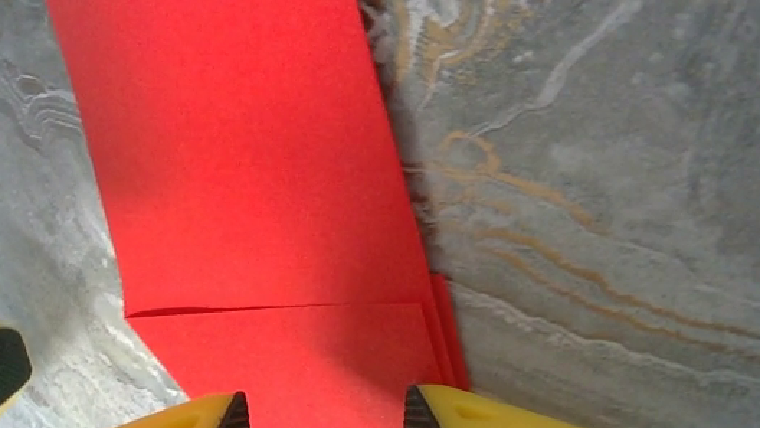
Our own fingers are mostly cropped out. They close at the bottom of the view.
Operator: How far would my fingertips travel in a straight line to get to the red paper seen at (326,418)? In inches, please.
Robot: approximately 0.7 inches
